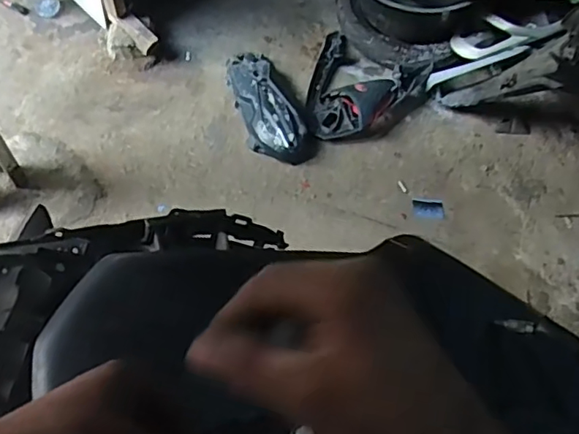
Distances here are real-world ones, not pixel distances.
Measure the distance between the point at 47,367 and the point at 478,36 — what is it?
158.4 centimetres

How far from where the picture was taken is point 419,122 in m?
1.705

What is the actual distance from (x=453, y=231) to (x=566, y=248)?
1.016 ft

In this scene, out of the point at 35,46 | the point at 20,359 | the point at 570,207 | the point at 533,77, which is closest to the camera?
the point at 20,359

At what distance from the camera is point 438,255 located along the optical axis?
59.1 cm

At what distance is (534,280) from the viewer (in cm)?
148.7

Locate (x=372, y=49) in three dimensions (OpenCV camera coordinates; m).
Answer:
(0.257, -0.520, 1.766)

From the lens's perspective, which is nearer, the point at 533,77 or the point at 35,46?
the point at 533,77

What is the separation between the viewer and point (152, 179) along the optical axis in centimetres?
157.9

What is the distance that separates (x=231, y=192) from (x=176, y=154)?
0.202m

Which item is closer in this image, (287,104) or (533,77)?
(533,77)

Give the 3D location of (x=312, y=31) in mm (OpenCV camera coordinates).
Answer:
(75, -604, 1850)

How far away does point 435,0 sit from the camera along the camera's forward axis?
160.1 centimetres

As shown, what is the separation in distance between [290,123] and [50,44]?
0.846 meters

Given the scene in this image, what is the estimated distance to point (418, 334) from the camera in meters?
0.240

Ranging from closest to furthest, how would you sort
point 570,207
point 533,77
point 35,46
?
point 533,77, point 570,207, point 35,46

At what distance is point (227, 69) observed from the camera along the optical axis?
1.745m

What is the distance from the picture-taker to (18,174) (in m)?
1.458

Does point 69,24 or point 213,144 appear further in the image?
point 69,24

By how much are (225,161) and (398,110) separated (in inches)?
20.84

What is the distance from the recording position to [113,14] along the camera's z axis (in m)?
1.699

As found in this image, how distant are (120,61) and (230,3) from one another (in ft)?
1.342

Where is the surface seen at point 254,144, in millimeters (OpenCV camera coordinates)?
(-100, -206, 1614)
